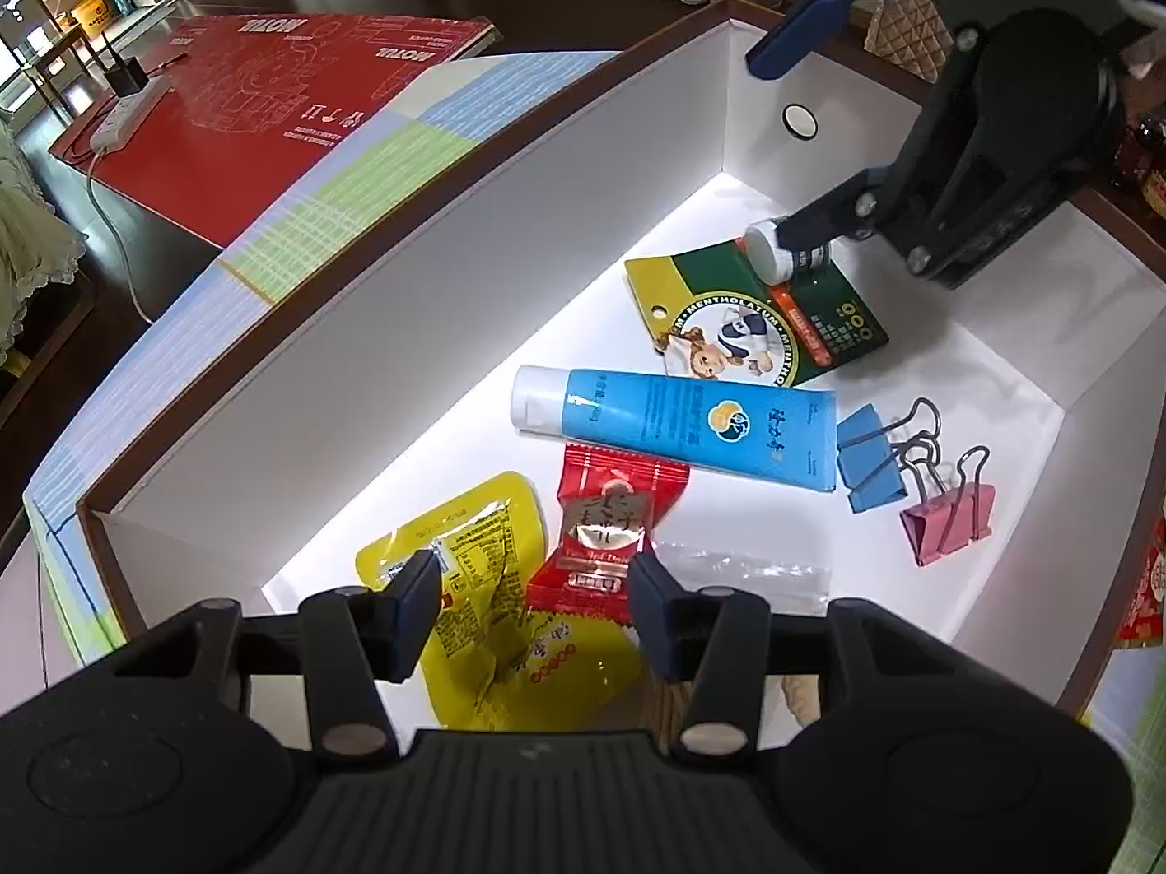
Jaw opening for the white cap, in millimeters? Around 22 mm
Estimate how far from the lens the white cap is. (Unit: millimeters) Around 252 mm
